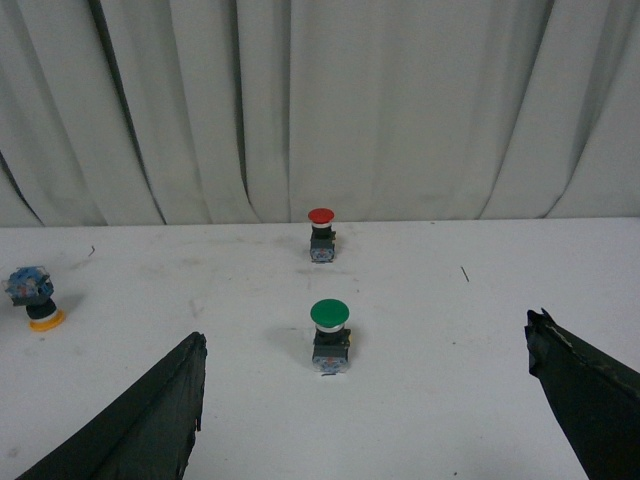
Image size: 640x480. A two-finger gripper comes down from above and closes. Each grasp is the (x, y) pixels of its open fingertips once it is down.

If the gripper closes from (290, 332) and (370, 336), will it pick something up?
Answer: Yes

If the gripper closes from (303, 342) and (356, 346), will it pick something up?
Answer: Yes

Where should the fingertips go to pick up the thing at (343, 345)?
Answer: [[301, 334], [359, 336]]

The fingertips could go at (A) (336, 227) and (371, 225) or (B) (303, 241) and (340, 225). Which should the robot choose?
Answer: B

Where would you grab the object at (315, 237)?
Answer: [[302, 232], [341, 231]]

